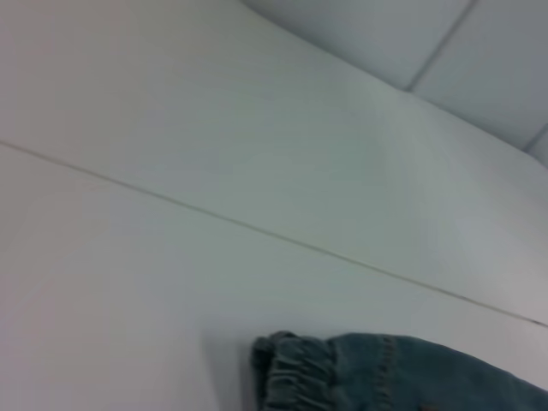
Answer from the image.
I want to know how far the surface at (x=369, y=127) is from the camera. (in cm) No need to be exact. Spell it out.
seventy-two centimetres

I want to know how far the surface at (x=19, y=276) is from the camera. (in cm) No need to be exact. Spell it out.
twenty-seven centimetres

I want to know how far the surface at (x=21, y=234) is from the camera. (in cm) No need to be exact. Spell it out.
twenty-eight centimetres

I want to know how far the surface at (x=288, y=235) is from the camera. (in cm) No need to be exact. Spell it out.
forty-three centimetres

I want to know how far the surface at (x=396, y=128) is from the camera. (in cm) No need to be exact. Spell it out.
seventy-eight centimetres

